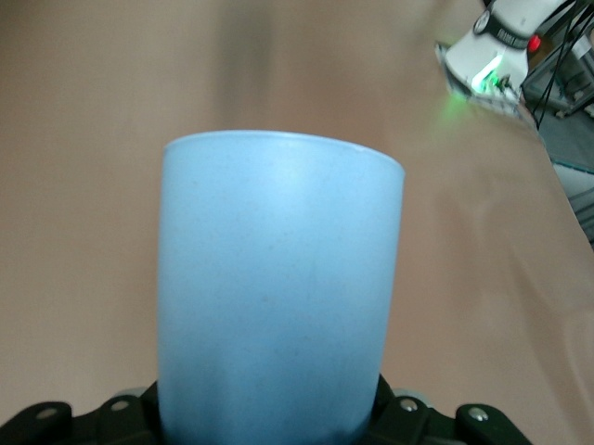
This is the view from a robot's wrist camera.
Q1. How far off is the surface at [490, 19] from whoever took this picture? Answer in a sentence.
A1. The estimated depth of the surface at [490, 19] from the camera is 92.0 cm.

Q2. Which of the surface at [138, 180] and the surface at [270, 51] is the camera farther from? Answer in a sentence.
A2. Of the pair the surface at [138, 180] and the surface at [270, 51], the one farther out is the surface at [270, 51].

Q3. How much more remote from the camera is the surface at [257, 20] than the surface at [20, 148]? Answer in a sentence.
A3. The front-to-back separation from the surface at [20, 148] back to the surface at [257, 20] is 28.7 cm.

